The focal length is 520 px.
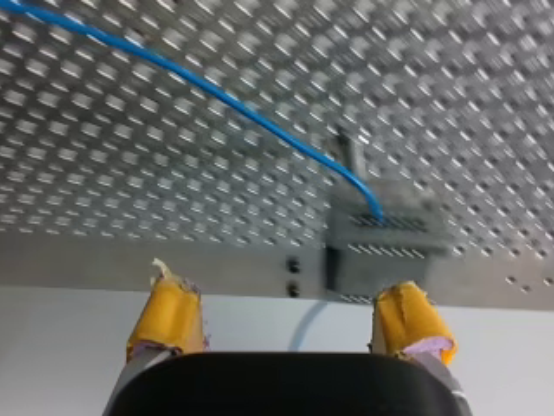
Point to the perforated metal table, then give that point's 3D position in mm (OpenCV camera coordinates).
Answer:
(85,172), at (-127, -23, 348)

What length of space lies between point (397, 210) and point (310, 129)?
90mm

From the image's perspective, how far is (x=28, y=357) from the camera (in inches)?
31.23

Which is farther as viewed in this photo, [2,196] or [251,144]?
[2,196]

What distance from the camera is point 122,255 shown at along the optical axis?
0.40 m

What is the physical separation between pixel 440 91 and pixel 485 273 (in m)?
0.17

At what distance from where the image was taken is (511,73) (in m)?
0.29

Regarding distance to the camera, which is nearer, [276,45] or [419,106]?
[276,45]

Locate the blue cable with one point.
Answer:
(201, 84)

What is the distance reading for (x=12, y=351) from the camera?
792 mm

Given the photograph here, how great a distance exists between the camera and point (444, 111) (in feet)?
1.00

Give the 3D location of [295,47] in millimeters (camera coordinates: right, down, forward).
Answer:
(10, -86, 284)

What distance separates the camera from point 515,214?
35.7 cm

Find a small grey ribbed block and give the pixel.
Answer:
(386, 240)

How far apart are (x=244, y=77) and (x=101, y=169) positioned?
11.9 cm

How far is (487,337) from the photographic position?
86.5cm

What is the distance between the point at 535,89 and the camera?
0.29 meters

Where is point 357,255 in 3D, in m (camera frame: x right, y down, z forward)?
(0.061, 0.036, 0.392)

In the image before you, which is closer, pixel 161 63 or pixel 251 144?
pixel 161 63

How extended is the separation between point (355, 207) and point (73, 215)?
0.659ft
